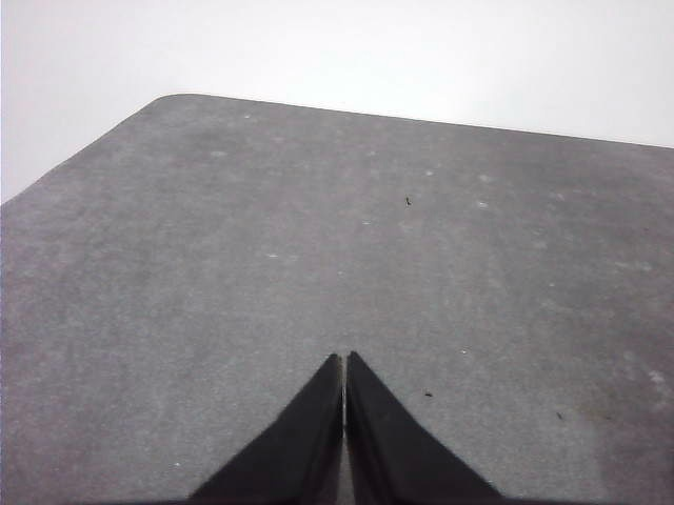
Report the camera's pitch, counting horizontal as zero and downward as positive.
33 degrees

